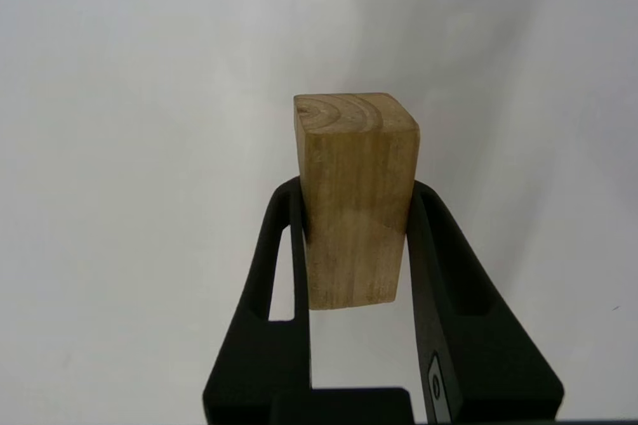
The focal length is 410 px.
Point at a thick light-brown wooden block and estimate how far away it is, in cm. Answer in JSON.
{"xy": [356, 127], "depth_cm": 9.9}
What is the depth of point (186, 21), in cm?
17.1
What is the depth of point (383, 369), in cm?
24.8
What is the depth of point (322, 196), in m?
0.104
